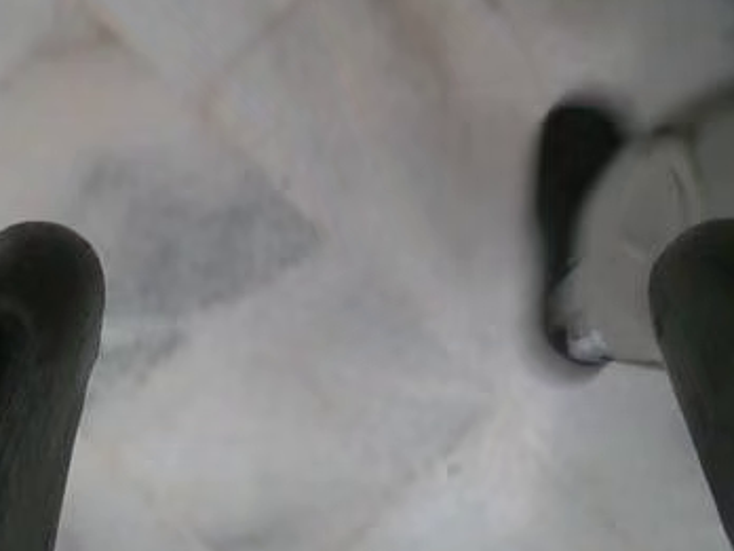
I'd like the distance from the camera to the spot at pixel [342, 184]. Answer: 596 mm
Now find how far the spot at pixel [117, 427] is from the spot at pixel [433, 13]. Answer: 375 mm
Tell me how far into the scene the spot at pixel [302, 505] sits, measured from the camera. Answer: 643 mm
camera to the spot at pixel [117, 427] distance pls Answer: 637 mm
